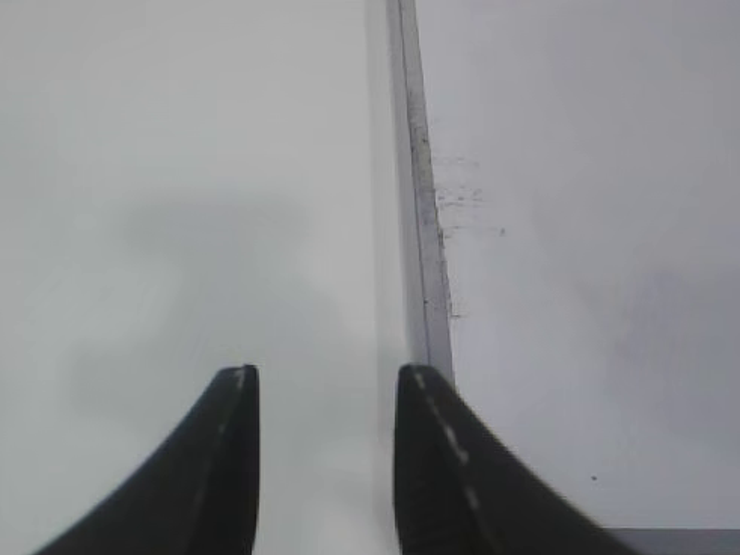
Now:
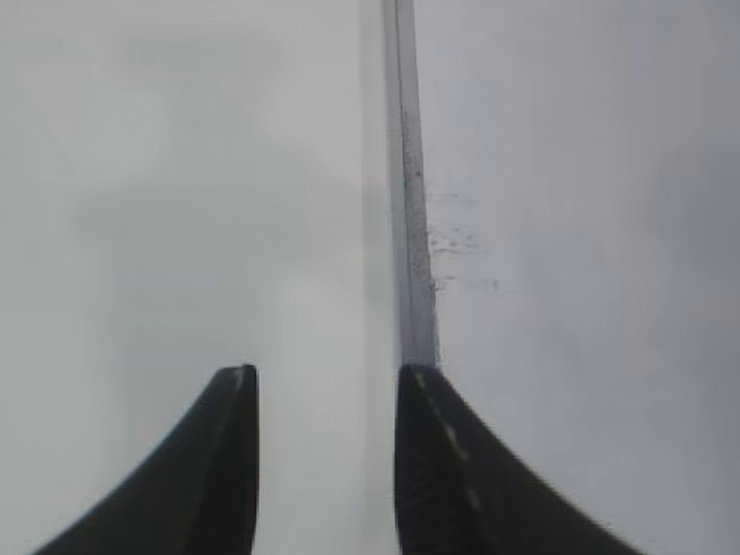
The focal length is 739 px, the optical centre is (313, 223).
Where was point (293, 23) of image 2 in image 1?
[303, 24]
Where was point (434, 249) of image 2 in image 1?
[441, 203]
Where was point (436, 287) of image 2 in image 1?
[444, 235]
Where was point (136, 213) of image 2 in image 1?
[152, 178]
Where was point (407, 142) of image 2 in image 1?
[413, 116]
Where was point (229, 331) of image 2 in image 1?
[241, 276]
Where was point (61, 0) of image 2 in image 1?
[88, 9]
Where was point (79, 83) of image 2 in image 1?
[102, 74]
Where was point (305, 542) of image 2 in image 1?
[316, 463]
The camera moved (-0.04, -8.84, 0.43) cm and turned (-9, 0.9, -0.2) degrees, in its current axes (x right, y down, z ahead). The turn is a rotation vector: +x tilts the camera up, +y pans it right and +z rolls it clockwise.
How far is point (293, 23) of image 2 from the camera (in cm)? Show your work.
In image 1: (303, 24)
Lens distortion: small
Without the rotation = (303, 24) rotated by (9, -0.9, 0.2) degrees = (291, -107)
Shift in y = -107 - 23 = -130 px
Pixels from centre = -107 - 223 = -330 px
Depth = (focal length × move down - pixels from centre × move ahead) / shift = (739 × (-8.84) - (-330) × 0.43) / (-130) = (-6532.76 - (-141.9)) / (-130) = -6390.86 / (-130) = 49.2 cm
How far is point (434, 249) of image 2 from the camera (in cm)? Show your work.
In image 1: (441, 203)
Lens distortion: small
Without the rotation = (441, 203) rotated by (9, -0.9, 0.2) degrees = (431, 86)
Shift in y = 86 - 249 = -163 px
Pixels from centre = 86 - 223 = -137 px
Depth = (focal length × move down - pixels from centre × move ahead) / shift = (739 × (-8.84) - (-137) × 0.43) / (-163) = (-6532.76 - (-58.91)) / (-163) = -6473.85 / (-163) = 39.7 cm
